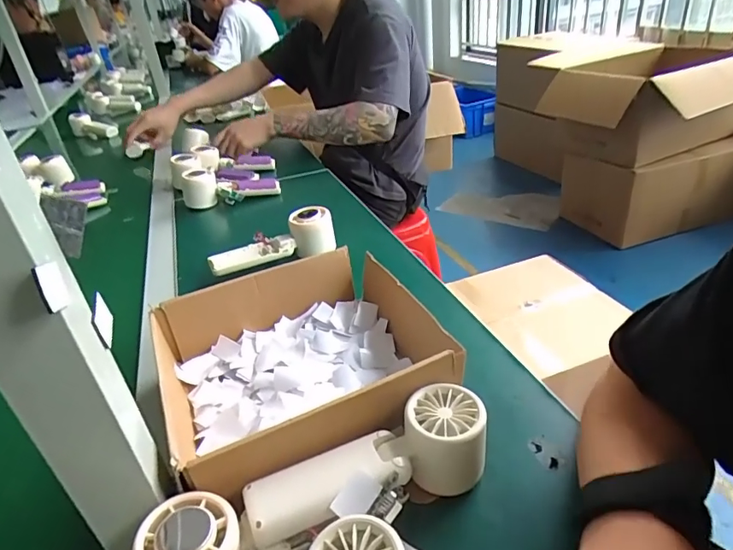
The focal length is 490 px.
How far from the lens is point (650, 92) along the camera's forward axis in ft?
5.685

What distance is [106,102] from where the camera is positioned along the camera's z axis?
5.749 feet

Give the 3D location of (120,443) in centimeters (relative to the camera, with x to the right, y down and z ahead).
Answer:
(-13.3, 9.2, 26.7)

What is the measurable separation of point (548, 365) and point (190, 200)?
879 millimetres

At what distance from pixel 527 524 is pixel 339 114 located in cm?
87.5

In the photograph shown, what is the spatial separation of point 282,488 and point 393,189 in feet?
3.459

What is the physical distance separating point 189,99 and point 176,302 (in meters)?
0.957

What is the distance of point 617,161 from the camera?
177.7cm

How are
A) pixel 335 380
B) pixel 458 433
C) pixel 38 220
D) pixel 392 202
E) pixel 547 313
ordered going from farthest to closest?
pixel 392 202 → pixel 547 313 → pixel 335 380 → pixel 458 433 → pixel 38 220

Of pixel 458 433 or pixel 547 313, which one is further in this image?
pixel 547 313

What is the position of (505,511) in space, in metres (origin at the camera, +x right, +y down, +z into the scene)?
(0.093, 0.159, 0.329)

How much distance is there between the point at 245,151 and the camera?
103.5 centimetres

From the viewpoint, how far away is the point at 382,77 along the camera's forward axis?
1.013 meters

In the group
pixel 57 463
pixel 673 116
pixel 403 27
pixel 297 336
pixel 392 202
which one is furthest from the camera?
pixel 673 116

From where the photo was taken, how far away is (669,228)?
204.4cm

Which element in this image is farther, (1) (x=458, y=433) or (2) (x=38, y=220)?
(1) (x=458, y=433)

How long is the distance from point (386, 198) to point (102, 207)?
0.670 metres

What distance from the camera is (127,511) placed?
0.290 meters

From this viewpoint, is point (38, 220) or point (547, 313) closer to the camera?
point (38, 220)

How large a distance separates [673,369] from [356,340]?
0.272m

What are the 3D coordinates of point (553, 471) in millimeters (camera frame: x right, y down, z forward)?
(133, 140, 350)

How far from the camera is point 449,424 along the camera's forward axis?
32.9 centimetres

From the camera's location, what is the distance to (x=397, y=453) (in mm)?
329
